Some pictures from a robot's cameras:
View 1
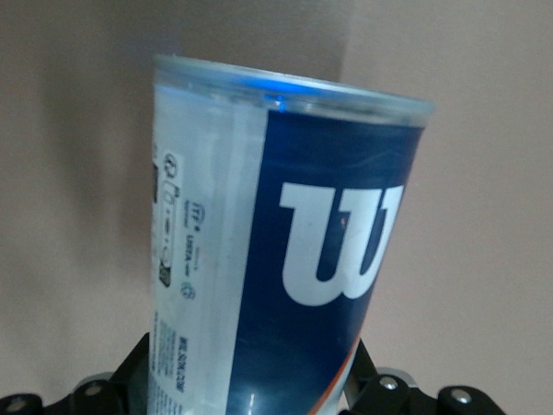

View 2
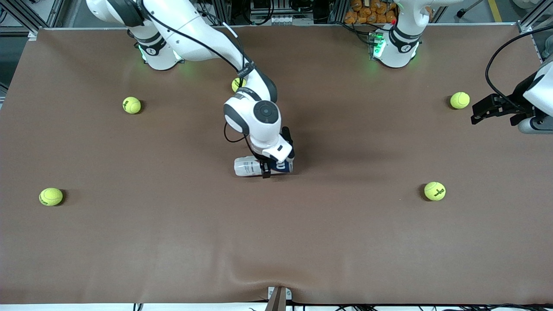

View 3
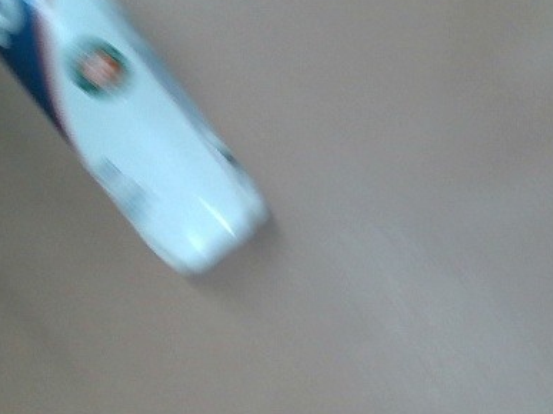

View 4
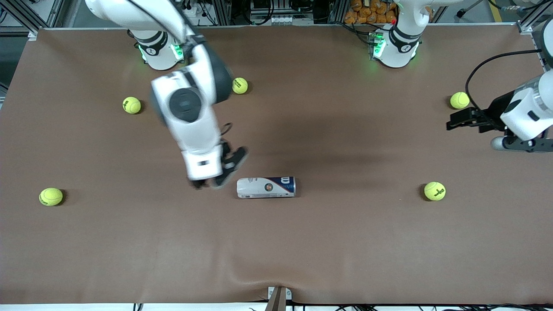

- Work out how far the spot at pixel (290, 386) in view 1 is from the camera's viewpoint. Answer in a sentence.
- It's about 10.0 cm away.
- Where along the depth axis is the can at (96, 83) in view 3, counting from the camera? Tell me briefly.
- Roughly 30.2 cm.
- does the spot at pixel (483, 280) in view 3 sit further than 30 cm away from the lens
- Yes.
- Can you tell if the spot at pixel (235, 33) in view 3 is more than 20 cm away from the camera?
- Yes.
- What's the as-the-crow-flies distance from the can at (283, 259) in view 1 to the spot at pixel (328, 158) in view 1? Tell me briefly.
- Around 2.7 cm.
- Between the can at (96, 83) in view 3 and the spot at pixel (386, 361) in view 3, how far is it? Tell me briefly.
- Close to 26.5 cm.
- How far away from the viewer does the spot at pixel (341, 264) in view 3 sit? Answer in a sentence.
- It's roughly 38.7 cm from the lens.
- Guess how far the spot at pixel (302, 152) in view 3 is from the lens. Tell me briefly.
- About 38.0 cm from the camera.
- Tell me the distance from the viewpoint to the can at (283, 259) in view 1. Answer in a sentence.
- I'd estimate 8.8 cm.
